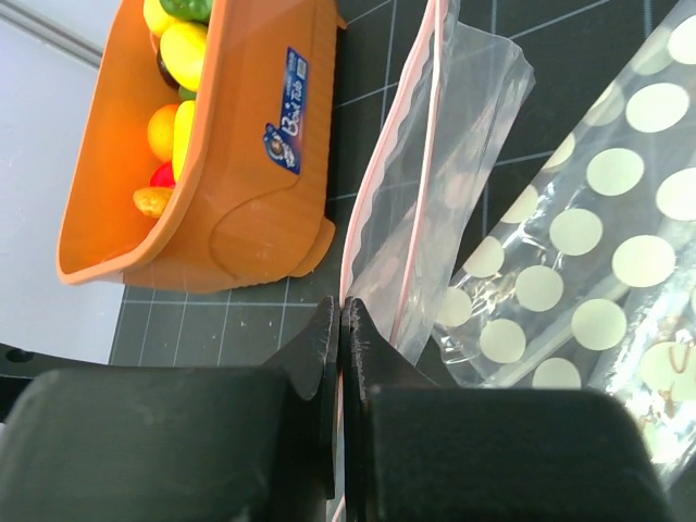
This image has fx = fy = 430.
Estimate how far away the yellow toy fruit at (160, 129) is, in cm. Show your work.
Real size ~ 6.1 cm
Endpoints: (157, 158), (163, 106)
Size in pixels = sqrt((163 - 157)**2 + (158 - 106)**2) = 52 px
Depth = focal length * real size / size in pixels = 430 * 6.1 / 52 = 50.4 cm
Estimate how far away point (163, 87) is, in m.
0.539
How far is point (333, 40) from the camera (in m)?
0.442
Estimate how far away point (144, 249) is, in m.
0.292
